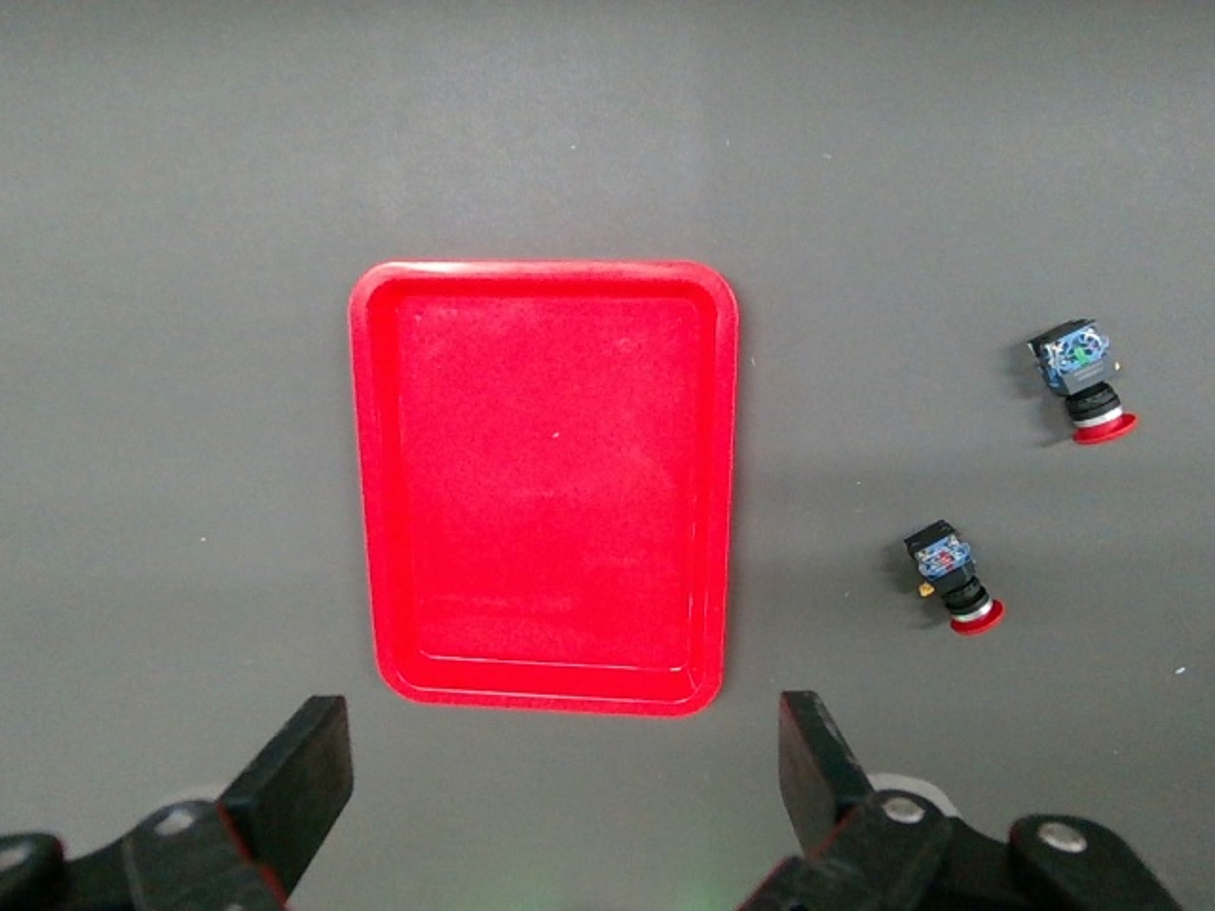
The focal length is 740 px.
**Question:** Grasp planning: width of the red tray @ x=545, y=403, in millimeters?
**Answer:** 269 mm

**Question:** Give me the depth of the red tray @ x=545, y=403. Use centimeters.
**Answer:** 53.4 cm

